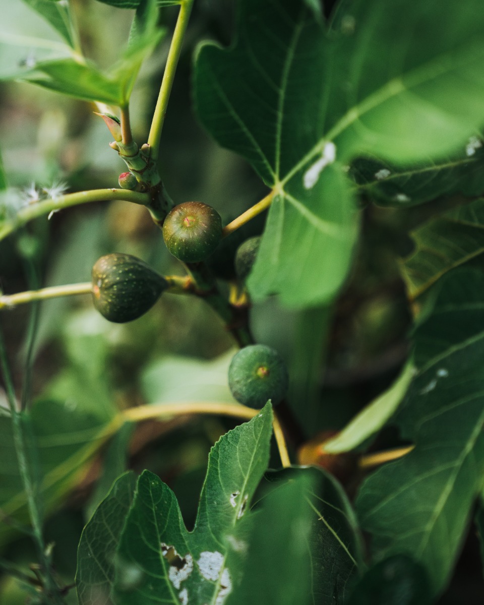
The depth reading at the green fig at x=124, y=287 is 333 millimetres.
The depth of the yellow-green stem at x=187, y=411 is 433 millimetres.
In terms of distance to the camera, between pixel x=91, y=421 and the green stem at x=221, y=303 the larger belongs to pixel x=91, y=421.
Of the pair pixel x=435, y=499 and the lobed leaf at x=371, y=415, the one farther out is the lobed leaf at x=371, y=415.
